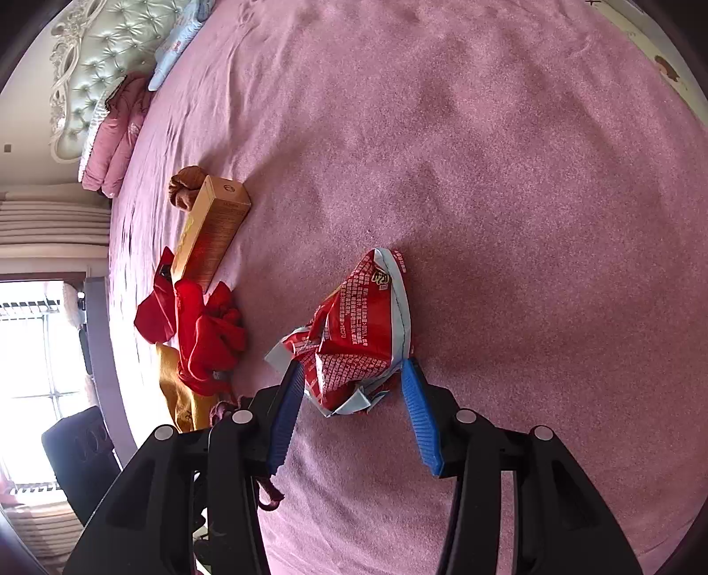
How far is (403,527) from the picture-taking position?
0.13m

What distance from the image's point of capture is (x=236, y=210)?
200 mm

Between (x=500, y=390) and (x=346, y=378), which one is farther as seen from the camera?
(x=346, y=378)

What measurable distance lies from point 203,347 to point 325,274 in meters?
0.11

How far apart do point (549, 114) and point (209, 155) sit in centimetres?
33.6

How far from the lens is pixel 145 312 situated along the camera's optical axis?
1.166ft

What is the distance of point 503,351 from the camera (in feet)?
0.35

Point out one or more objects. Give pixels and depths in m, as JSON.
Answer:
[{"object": "crumpled red snack wrapper", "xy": [358, 335], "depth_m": 0.123}, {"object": "pink bedspread", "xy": [508, 176], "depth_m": 0.104}]

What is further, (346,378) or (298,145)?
(298,145)

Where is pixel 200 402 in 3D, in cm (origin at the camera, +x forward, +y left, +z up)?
(21.9, 14.7, -10.2)

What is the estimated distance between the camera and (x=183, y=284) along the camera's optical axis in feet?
0.68

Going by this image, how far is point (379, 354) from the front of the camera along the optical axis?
122mm

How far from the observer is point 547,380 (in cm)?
9.5

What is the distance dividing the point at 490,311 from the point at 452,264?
0.092 feet

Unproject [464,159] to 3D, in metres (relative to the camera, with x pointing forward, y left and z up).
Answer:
(0.114, -0.056, 0.068)

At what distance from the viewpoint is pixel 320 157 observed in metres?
0.17

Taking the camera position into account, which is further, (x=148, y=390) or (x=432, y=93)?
(x=148, y=390)

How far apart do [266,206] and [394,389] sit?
16.0cm
